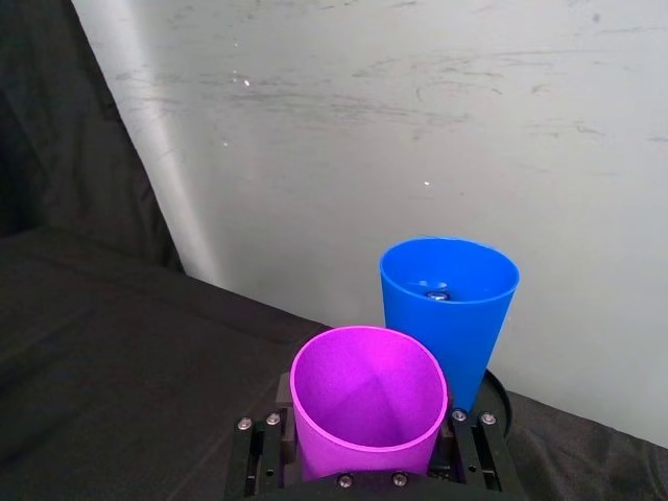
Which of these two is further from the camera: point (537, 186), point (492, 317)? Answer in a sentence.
That would be point (537, 186).
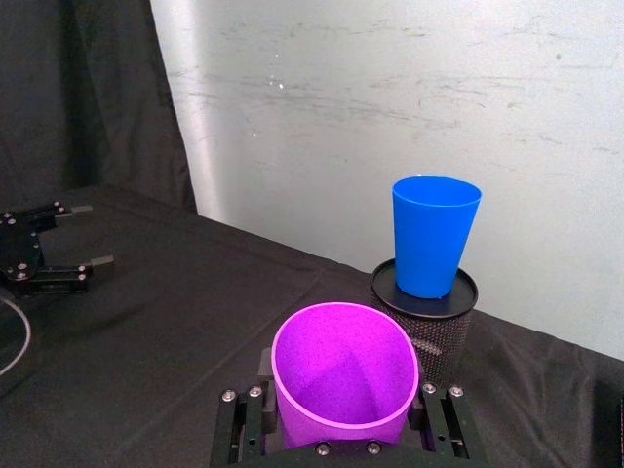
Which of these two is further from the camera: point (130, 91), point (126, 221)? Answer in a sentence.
That would be point (130, 91).
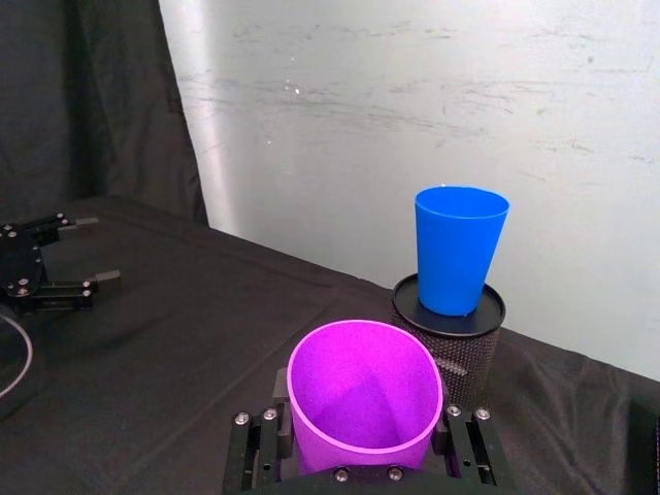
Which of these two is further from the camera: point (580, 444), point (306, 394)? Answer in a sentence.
That would be point (580, 444).
